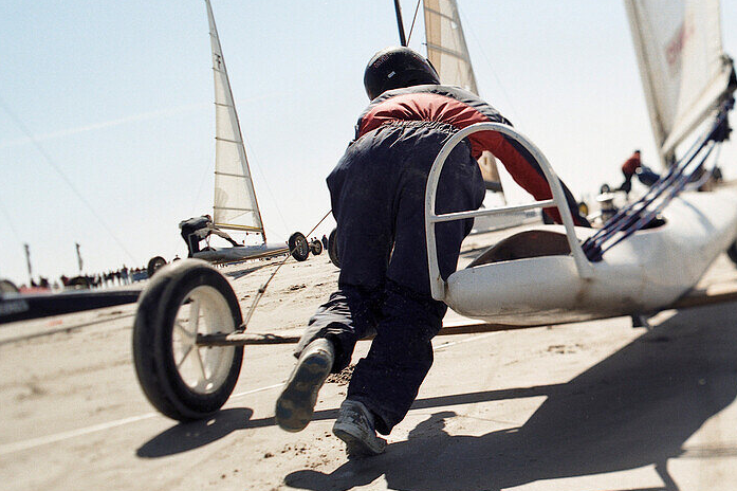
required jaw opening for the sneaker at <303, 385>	9 cm
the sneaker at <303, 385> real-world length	28 cm
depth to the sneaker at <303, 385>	199 cm
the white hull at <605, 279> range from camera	279 cm
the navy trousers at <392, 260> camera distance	218 cm
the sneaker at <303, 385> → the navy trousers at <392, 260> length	45 cm
